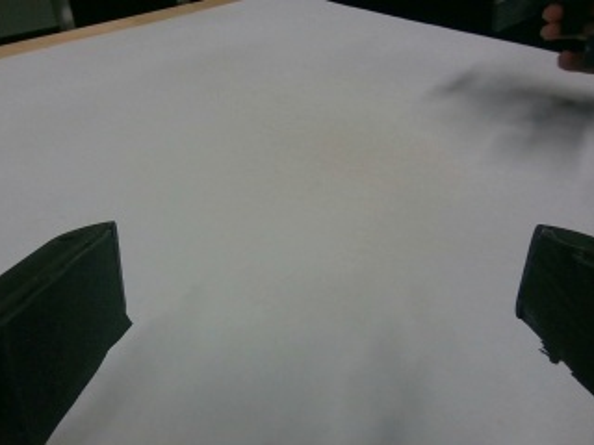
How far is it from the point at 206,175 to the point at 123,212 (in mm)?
58

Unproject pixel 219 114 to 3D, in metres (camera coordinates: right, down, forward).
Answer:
(-0.062, -0.087, 0.322)

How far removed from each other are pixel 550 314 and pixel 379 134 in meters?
0.25

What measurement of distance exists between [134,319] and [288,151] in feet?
0.53

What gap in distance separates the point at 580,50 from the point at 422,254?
27.4 centimetres

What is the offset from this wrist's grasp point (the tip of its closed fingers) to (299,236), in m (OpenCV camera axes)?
(-0.004, 0.000, 0.108)

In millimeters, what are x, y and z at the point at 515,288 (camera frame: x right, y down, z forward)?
(110, 33, 206)

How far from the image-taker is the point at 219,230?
219 millimetres

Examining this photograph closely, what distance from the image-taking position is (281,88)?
37.0cm

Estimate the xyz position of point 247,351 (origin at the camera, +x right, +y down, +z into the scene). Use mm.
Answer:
(-21, 53, 166)

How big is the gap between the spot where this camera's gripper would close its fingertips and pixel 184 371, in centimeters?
8.3

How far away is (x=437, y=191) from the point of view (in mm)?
265

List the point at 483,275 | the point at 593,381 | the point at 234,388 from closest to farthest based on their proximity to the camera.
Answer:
the point at 593,381 → the point at 234,388 → the point at 483,275

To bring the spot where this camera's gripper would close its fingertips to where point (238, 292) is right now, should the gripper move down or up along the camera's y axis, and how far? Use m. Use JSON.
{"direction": "down", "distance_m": 0.025}

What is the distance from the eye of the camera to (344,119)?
33.3cm

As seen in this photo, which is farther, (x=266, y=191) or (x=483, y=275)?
(x=266, y=191)

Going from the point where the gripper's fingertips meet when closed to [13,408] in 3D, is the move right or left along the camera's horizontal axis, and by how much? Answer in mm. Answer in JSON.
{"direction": "left", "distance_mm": 48}

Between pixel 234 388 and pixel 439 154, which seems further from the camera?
pixel 439 154

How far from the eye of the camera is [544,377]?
0.557 feet

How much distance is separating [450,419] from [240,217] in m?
0.14

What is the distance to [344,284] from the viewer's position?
19.8 cm

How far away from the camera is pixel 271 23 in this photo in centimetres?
52.7

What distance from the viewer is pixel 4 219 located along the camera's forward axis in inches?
8.28

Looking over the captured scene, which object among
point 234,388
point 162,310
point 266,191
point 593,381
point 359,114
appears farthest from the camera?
point 359,114

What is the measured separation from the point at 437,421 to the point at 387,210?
124 mm

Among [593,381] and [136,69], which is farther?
[136,69]

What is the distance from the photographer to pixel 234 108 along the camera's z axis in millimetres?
332
